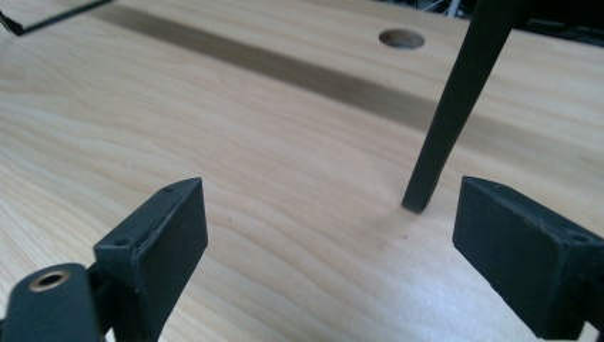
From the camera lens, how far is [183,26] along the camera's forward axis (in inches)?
12.39

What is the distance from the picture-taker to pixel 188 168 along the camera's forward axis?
0.620 ft

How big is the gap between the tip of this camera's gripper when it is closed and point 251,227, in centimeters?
6.5

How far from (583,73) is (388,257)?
0.783 ft

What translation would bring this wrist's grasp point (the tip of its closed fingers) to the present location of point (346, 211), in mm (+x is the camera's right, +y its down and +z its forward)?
(16, 16, 59)

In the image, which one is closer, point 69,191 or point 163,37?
point 69,191

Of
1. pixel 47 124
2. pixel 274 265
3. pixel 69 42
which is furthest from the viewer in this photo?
pixel 69 42

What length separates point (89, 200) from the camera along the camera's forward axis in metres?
0.176

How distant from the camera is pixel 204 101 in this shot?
23.1cm

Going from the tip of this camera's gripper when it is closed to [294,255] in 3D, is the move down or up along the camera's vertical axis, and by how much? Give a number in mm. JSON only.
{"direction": "down", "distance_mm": 35}

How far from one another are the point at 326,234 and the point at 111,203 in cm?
12.2

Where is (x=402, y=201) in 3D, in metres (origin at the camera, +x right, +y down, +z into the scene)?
(0.055, 0.017, 0.169)

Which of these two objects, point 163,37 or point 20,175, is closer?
point 20,175

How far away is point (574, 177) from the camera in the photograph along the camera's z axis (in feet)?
0.597

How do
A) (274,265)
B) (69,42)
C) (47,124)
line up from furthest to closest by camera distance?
1. (69,42)
2. (47,124)
3. (274,265)

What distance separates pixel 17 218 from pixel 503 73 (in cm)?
34.5

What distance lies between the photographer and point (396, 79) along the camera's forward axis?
0.249m

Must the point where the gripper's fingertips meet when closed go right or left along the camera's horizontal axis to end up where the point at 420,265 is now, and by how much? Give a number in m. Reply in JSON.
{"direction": "right", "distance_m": 0.050}

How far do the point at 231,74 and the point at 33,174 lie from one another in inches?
5.89

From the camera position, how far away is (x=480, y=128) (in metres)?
0.209

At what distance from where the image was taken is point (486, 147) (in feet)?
0.649

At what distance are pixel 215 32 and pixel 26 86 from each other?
16.4 centimetres

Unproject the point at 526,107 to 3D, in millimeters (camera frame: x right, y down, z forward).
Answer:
(162, -46, 222)

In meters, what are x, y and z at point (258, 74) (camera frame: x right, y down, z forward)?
(-0.035, -0.079, 0.254)

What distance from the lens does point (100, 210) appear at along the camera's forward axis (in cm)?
17.2

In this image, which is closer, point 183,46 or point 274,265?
point 274,265

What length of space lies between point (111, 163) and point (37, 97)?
0.109m
